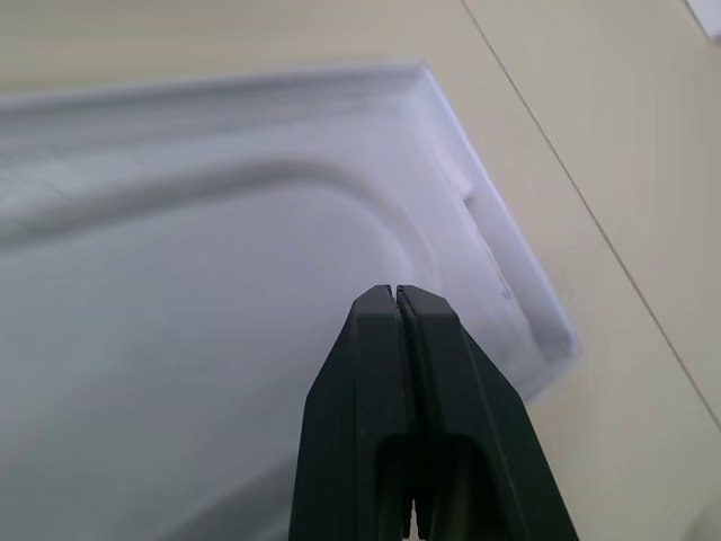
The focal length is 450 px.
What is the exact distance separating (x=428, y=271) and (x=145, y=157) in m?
0.076

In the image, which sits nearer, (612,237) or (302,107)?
(302,107)

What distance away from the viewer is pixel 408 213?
0.413ft

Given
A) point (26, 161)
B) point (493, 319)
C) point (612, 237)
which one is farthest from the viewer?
point (612, 237)

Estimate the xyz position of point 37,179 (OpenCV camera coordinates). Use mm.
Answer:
(-61, -18, 85)

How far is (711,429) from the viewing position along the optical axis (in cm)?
16.1

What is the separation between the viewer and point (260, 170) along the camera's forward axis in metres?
0.107

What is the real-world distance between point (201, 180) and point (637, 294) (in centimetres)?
16.4

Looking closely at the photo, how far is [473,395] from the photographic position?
0.205 ft

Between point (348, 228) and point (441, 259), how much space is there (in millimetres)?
29

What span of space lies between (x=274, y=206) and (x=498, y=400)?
67 millimetres

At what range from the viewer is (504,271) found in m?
0.132

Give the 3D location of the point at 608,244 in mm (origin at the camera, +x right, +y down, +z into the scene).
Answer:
(102, -10, 177)

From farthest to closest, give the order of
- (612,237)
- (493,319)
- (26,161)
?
(612,237), (493,319), (26,161)

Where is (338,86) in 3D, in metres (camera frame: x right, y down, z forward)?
(-0.005, -0.057, 0.137)

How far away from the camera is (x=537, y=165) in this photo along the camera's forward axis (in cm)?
17.1

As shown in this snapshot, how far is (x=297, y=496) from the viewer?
54 millimetres

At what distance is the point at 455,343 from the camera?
0.070 metres

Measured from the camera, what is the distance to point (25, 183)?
8.5 cm

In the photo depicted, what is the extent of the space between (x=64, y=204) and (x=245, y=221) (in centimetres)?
3.5

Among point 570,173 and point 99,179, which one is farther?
point 570,173
